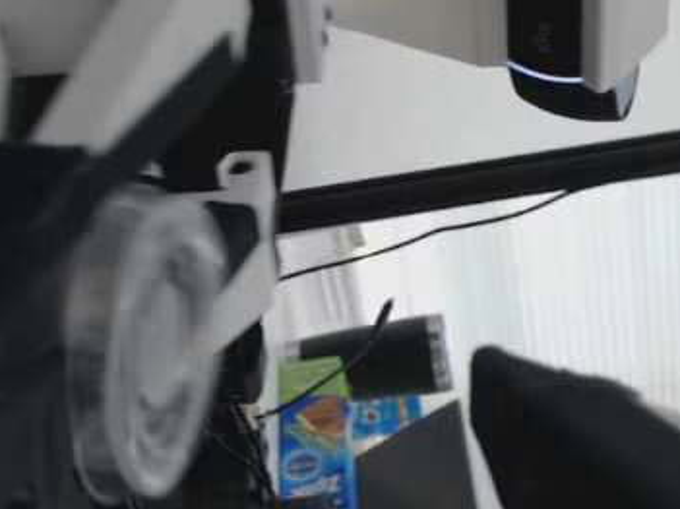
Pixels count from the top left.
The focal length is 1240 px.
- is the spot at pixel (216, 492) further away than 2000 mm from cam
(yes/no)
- No
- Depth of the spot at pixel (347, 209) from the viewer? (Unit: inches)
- 29.4 in
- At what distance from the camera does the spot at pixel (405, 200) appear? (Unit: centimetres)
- 75.1 cm
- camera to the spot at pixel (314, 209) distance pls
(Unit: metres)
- 0.747 m
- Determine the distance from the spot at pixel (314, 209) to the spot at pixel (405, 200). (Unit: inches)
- 2.2 in
